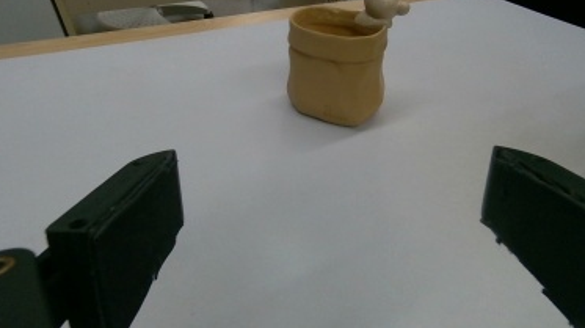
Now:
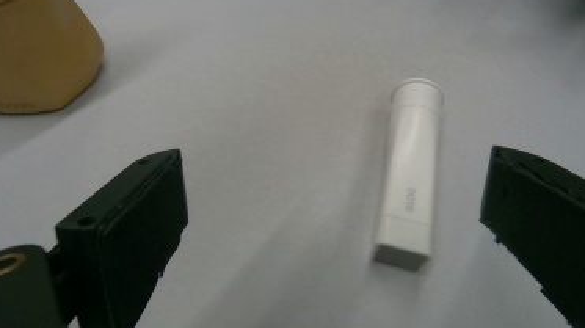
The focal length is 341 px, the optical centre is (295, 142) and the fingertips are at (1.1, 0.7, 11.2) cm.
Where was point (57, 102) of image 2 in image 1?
[357, 122]
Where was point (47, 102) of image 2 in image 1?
[354, 120]
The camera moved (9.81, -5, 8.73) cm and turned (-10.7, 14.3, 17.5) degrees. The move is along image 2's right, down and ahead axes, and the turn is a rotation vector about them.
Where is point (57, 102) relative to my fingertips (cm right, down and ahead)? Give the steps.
Match in image 1: (357, 122)
Lens distortion: small
Corrected for the turn = (357, 122) rotated by (10.7, -14.3, -17.5) degrees = (254, 53)
Parallax in x = 254 - 57 = 197 px
Pixels from centre = 254 - 295 = -41 px
Depth = (focal length * move right - pixels from centre * move ahead) / parallax = (341 * 9.81 - (-41) * 8.73) / 197 = (3345.21 - (-357.93)) / 197 = 3703.14 / 197 = 18.8 cm
Right of the camera ~ -13.3 cm
Down from the camera ~ -2.2 cm
Offset = (right, down, depth) - fingertips = (-13.3, -2.2, 18.8) - (1.1, 0.7, 11.2) = (-14.4, -2.9, 7.6) cm
Between the fingers? no
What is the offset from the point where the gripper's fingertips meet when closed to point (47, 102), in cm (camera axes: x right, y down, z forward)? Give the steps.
Match in image 1: (354, 120)
Lens distortion: small
Corrected for the turn = (354, 120) rotated by (10.7, -14.3, -17.5) degrees = (250, 51)
Parallax in x = 250 - 47 = 203 px
Pixels from centre = 250 - 295 = -45 px
Depth = (focal length * move right - pixels from centre * move ahead) / parallax = (341 * 9.81 - (-45) * 8.73) / 203 = (3345.21 - (-392.85)) / 203 = 3738.06 / 203 = 18.4 cm
Right of the camera = (x - centre x) * depth / focal length = (47 - 295) * 18.4 / 341 = -13.4 cm
Down from the camera = (y - centre y) * depth / focal length = (102 - 142) * 18.4 / 341 = -2.2 cm
Offset = (right, down, depth) - fingertips = (-13.4, -2.2, 18.4) - (1.1, 0.7, 11.2) = (-14.5, -2.9, 7.2) cm
Between the fingers? no
